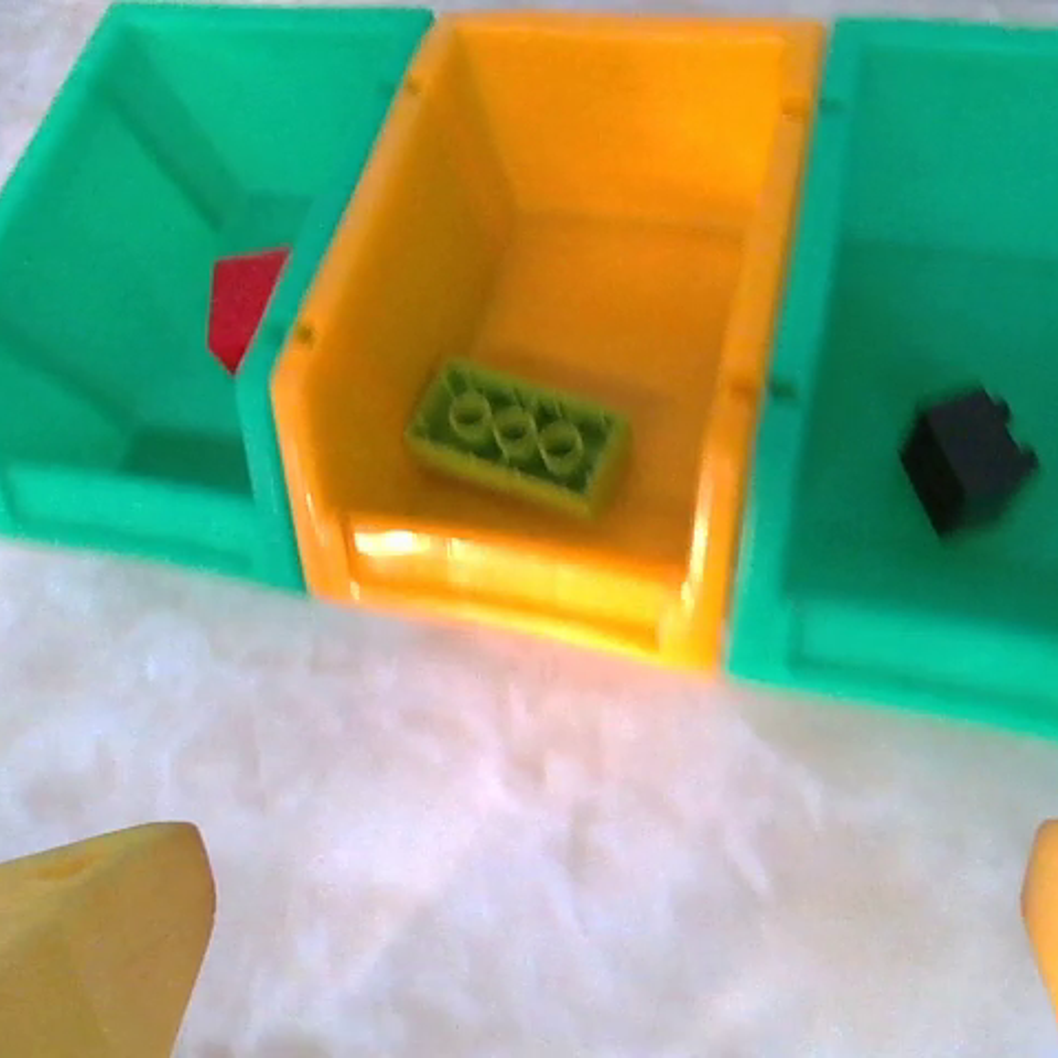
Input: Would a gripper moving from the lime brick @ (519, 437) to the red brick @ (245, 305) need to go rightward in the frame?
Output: No.
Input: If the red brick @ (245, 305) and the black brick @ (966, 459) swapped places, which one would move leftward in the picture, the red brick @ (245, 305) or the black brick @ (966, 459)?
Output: The black brick.
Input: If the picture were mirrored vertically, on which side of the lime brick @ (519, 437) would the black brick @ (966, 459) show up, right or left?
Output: Right.
